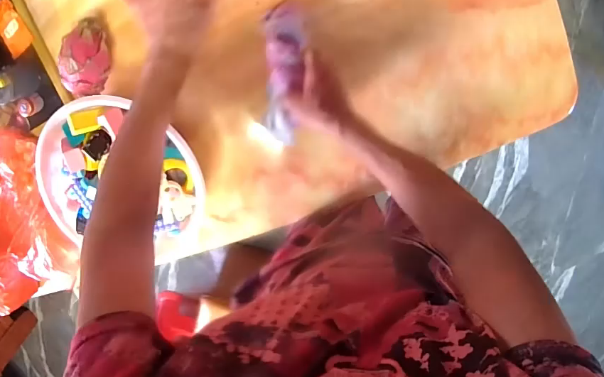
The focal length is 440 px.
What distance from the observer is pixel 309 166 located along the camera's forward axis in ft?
2.238

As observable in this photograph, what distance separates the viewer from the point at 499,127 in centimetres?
63.0

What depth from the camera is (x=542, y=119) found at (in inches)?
24.72

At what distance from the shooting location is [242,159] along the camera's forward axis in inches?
27.12

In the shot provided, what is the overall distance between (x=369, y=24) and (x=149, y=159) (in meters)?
0.355

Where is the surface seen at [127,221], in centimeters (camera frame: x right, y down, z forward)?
(-15.9, 3.3, 38.0)

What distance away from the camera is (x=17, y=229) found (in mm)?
710

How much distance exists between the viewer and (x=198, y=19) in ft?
1.404

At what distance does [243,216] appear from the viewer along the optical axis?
0.716m

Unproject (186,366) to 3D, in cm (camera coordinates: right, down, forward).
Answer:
(-7.7, 12.6, 28.2)

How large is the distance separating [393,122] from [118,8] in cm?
45.4

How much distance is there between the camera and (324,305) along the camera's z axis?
358mm

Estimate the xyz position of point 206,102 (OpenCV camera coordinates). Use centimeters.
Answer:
(-14.4, -13.1, 64.8)

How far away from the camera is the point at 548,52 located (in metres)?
0.574
